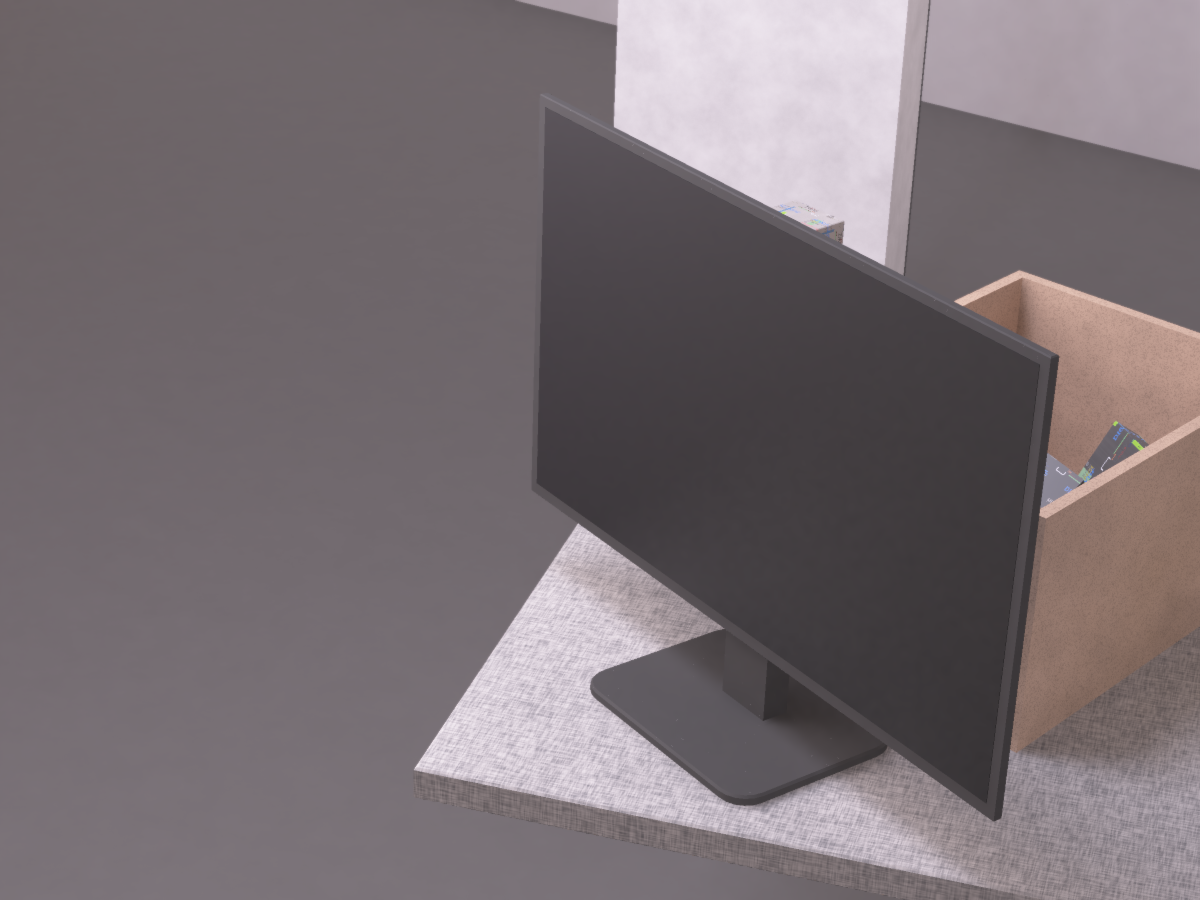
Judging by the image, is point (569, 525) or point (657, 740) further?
point (569, 525)

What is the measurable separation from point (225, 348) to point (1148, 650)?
8.545ft

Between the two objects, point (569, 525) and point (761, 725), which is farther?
point (569, 525)

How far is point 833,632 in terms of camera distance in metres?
1.979

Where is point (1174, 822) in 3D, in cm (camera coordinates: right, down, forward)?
(45.5, 29.5, 201.5)

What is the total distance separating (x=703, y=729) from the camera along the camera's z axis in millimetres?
2094

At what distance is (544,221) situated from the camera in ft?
7.152

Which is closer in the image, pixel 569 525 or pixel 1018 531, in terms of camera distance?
pixel 1018 531

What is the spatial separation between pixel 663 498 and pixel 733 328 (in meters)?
0.203

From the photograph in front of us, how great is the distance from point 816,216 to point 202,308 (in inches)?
90.99

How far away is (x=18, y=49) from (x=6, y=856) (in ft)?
10.462

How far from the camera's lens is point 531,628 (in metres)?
2.247

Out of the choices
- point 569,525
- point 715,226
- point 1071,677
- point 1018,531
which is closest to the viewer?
point 1018,531

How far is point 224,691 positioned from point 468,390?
102.2 centimetres

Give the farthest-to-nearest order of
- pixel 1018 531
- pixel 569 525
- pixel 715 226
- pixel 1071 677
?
pixel 569 525, pixel 1071 677, pixel 715 226, pixel 1018 531

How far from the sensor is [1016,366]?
1730 millimetres

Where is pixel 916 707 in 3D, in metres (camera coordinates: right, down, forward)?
(0.238, 0.194, 1.915)

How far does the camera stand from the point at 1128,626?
2175mm

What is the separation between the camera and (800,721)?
2.109 meters

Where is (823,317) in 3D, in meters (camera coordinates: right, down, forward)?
(0.166, -0.098, 1.892)

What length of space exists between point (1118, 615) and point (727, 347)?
1.412 ft

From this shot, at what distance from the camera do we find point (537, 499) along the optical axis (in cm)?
406.7

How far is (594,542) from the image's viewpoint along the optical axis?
7.836 ft
